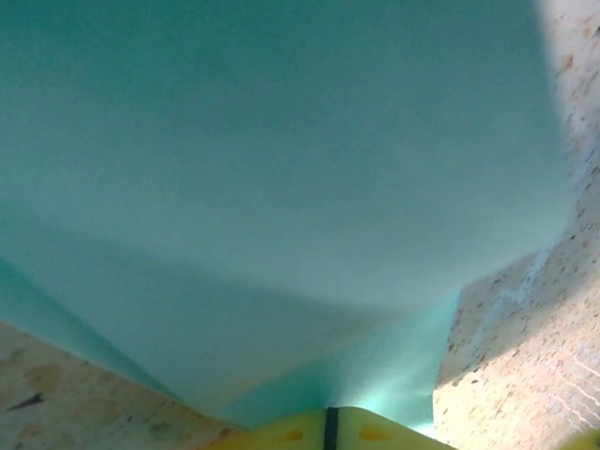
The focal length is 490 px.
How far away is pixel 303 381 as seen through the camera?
0.08 m

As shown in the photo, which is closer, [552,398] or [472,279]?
[472,279]

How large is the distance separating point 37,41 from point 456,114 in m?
0.05

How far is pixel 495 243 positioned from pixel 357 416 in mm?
47

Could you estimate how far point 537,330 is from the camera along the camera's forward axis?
15.0 centimetres

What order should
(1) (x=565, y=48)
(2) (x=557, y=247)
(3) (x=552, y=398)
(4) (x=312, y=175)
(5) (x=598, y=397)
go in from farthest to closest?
(5) (x=598, y=397) → (3) (x=552, y=398) → (2) (x=557, y=247) → (1) (x=565, y=48) → (4) (x=312, y=175)

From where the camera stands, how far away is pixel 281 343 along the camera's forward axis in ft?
0.24

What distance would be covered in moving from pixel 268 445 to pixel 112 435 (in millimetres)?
23

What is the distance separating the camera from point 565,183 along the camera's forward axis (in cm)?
10.8

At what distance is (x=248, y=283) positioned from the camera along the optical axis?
63 millimetres

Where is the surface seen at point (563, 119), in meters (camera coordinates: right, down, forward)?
(0.051, -0.020, 0.093)

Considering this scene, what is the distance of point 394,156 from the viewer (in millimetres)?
68

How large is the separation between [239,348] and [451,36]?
5.0cm

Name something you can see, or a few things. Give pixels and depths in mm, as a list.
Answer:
- paper (234, 175): 54 mm

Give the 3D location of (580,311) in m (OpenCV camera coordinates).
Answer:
(0.101, 0.031, 0.171)

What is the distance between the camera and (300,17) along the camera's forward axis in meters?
0.05

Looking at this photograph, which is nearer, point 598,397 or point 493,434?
point 493,434

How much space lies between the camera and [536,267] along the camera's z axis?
122 millimetres
